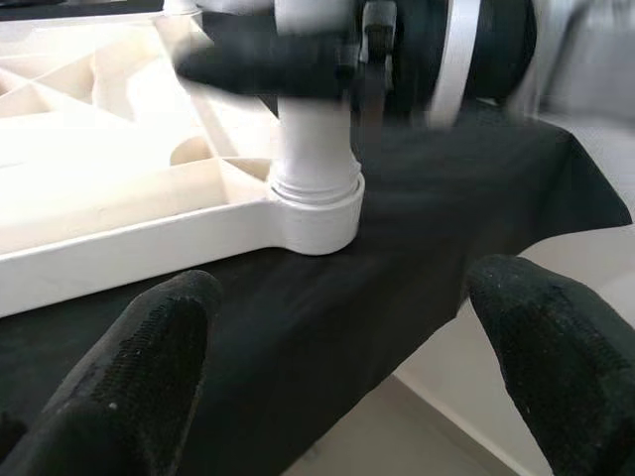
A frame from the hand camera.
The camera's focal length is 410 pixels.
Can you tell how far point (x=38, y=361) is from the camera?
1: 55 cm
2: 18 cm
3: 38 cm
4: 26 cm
2: 18 cm
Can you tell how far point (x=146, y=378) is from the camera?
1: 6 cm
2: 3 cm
1: 6 cm
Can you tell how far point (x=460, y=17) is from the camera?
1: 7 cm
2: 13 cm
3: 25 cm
2: 13 cm
